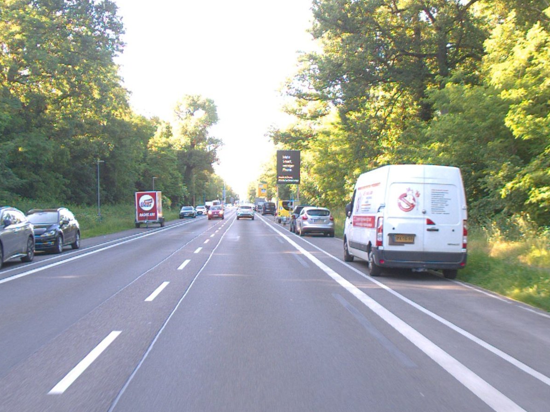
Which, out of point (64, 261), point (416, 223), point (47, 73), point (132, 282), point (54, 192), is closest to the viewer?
point (132, 282)

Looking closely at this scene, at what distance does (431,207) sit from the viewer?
16.4 m

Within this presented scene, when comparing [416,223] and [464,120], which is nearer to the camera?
[416,223]

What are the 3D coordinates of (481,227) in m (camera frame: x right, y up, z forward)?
(8.88, -0.90, 32.35)

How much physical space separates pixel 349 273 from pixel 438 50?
104ft

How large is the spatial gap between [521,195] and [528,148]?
5.12m

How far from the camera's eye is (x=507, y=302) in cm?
1282

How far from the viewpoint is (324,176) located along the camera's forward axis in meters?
77.5

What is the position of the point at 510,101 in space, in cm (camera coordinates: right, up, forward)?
(959, 407, 3058)

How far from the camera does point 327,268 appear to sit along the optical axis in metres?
18.9

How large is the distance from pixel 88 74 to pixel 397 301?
44833mm

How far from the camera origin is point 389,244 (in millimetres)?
16325

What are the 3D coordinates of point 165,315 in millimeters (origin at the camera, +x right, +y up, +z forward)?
(-1541, -1463, 10480)

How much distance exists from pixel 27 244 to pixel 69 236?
537 cm

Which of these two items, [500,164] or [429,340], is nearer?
[429,340]

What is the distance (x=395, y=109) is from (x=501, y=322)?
52.5 metres

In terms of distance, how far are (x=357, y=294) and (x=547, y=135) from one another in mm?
13941

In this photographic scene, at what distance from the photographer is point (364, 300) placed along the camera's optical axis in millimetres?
12531

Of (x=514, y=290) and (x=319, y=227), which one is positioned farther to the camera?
(x=319, y=227)

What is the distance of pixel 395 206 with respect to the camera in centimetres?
1635

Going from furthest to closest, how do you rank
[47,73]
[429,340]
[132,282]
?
[47,73]
[132,282]
[429,340]

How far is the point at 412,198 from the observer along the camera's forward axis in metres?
16.3

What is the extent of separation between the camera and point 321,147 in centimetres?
7406
